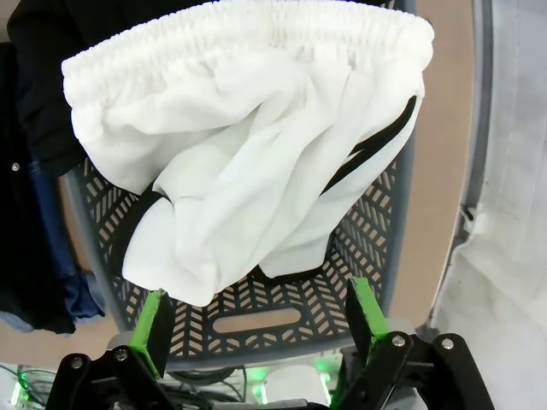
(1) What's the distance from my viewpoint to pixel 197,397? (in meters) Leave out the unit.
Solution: 0.631
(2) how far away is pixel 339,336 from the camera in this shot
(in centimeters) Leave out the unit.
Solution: 26.0
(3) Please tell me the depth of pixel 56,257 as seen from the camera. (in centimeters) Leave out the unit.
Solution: 27.1
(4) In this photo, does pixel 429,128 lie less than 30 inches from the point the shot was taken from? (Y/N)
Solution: Y
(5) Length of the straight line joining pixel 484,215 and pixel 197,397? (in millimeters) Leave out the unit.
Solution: 1498
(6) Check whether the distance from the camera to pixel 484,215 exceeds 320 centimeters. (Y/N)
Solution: N
